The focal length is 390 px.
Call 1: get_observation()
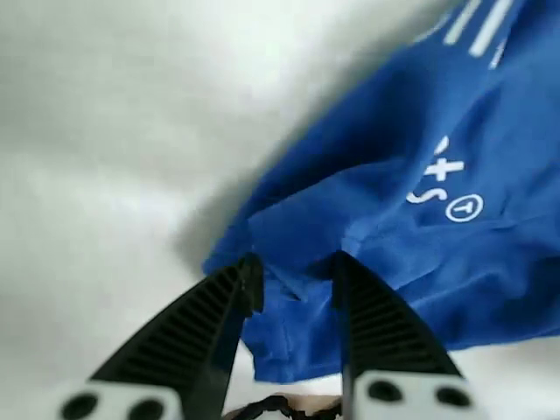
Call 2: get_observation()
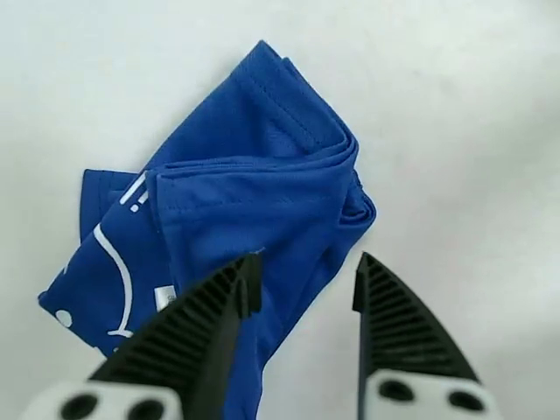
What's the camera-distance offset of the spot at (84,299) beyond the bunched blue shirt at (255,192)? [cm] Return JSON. {"result_cm": 2.9}
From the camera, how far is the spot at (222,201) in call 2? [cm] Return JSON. {"result_cm": 16.1}
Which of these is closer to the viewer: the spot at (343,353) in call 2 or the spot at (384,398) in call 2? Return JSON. {"result": "spot at (384,398) in call 2"}
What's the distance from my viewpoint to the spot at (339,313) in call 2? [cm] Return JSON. {"result_cm": 21.6}
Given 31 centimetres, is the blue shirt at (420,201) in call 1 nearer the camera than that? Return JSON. {"result": true}
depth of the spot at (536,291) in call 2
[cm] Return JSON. {"result_cm": 20.5}
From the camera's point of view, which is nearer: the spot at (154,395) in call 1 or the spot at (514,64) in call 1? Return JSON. {"result": "spot at (154,395) in call 1"}
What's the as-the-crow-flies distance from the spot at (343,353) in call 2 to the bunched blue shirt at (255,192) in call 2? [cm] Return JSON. {"result_cm": 11.7}
